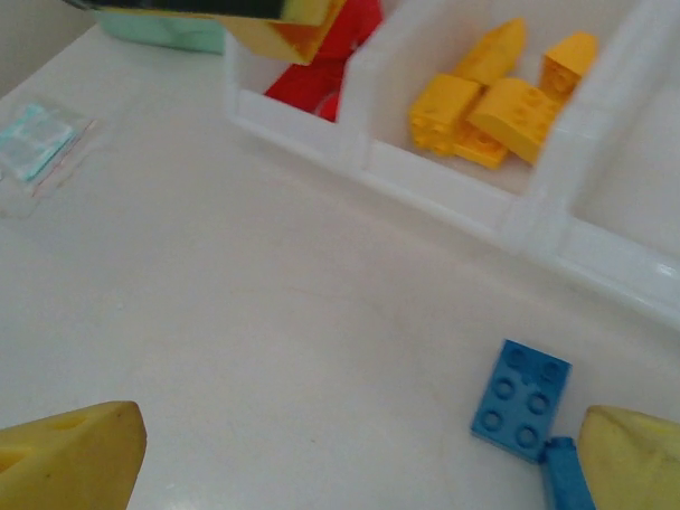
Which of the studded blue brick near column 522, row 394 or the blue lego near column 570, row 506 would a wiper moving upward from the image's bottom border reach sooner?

the blue lego

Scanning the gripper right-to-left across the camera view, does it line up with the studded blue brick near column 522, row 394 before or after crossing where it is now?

before

